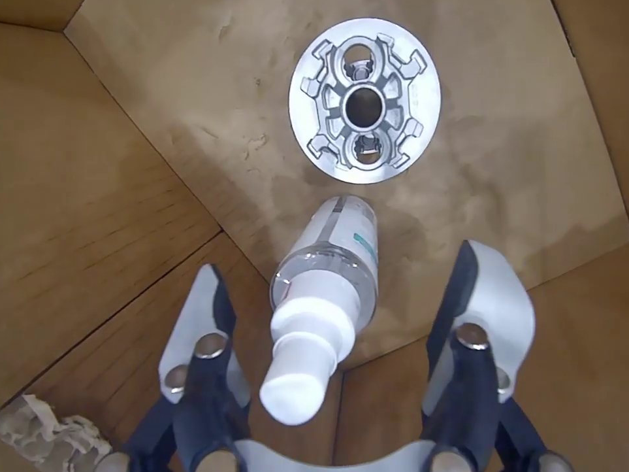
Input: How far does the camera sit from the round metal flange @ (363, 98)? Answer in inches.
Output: 6.2 inches
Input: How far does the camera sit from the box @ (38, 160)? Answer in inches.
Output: 4.9 inches
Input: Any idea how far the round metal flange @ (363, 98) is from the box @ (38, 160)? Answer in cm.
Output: 14.6 centimetres
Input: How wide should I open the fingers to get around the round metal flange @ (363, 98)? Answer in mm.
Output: 78 millimetres
